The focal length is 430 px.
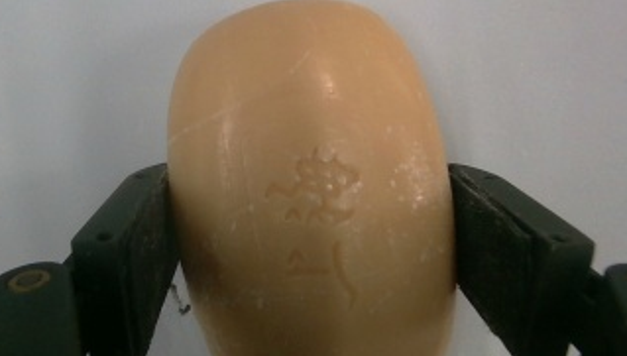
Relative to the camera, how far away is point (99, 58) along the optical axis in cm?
9.8

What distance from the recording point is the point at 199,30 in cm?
9.9

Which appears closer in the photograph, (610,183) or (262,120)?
(262,120)

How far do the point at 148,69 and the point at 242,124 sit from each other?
44mm

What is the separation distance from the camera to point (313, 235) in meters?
0.071

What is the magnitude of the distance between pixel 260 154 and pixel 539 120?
73 mm

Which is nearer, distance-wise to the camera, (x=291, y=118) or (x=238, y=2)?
(x=291, y=118)

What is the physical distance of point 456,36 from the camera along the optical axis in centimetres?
10.3

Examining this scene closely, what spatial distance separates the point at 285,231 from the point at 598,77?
86mm

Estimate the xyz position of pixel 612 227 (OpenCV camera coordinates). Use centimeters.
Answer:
(7.2, 1.2, 11.0)

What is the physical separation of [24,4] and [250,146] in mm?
74

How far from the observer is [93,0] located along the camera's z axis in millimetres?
97

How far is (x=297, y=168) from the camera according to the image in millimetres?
70

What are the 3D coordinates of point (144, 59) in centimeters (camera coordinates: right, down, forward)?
(-4.1, -2.8, 9.9)

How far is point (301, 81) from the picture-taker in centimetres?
7.0

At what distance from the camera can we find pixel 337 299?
0.073 meters

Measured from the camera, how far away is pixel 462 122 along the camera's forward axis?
0.105 m

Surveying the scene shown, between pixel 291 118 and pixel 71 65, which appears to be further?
pixel 71 65

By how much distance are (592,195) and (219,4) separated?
0.100m

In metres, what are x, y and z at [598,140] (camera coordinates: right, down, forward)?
(0.068, -0.009, 0.107)
